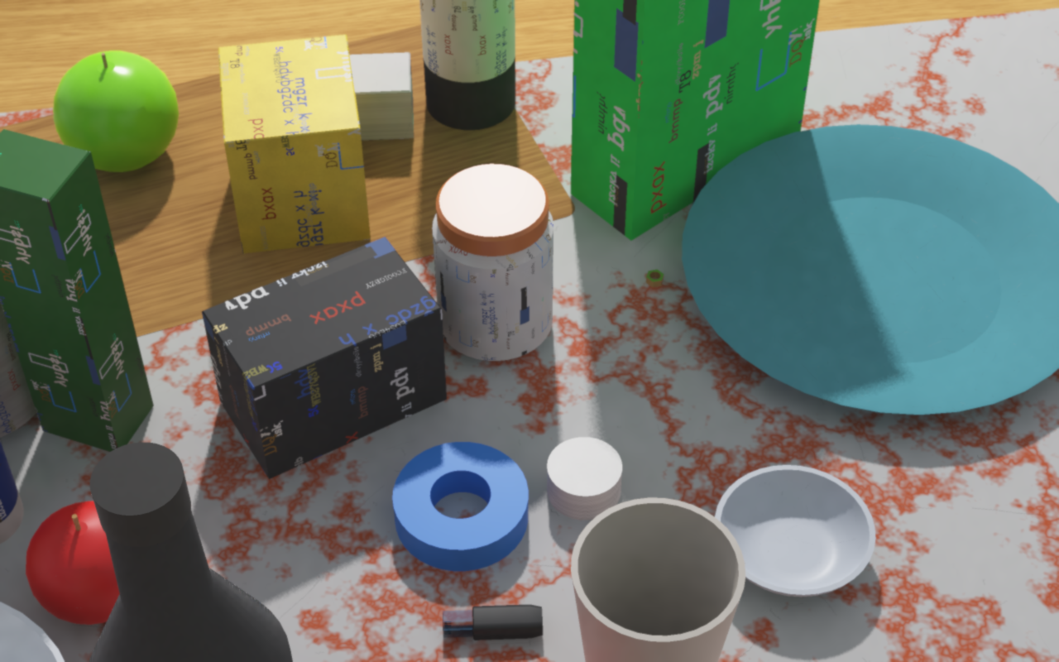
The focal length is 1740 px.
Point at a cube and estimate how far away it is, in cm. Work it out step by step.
Position in the image: (384, 95)
Edge pixels: (380, 54), (384, 139)
Size in pixels = √((384 - 380)² + (139 - 54)²) = 85 px
True size ≈ 5.5 cm
Distance = focal length · true size / size in pixels = 1740 · 5.5 / 85 = 112.6 cm
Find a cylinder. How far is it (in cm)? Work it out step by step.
Position in the image: (583, 477)
Edge pixels: (547, 478), (620, 478)
Size in pixels = 620 - 547 = 73 px
True size ≈ 3.9 cm
Distance = focal length · true size / size in pixels = 1740 · 3.9 / 73 = 93.0 cm
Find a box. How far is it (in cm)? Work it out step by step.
Position in the image: (294, 143)
Edge pixels: (282, 41), (303, 246)
Size in pixels = √((303 - 282)² + (246 - 41)²) = 206 px
True size ≈ 12.4 cm
Distance = focal length · true size / size in pixels = 1740 · 12.4 / 206 = 104.7 cm
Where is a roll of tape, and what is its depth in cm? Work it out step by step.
Position in the image: (465, 534)
Edge pixels: (393, 506), (528, 506)
Size in pixels = 528 - 393 = 135 px
True size ≈ 7.0 cm
Distance = focal length · true size / size in pixels = 1740 · 7.0 / 135 = 90.2 cm
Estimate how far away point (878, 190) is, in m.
1.089
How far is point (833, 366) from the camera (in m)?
0.983
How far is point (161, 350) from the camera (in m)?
1.006
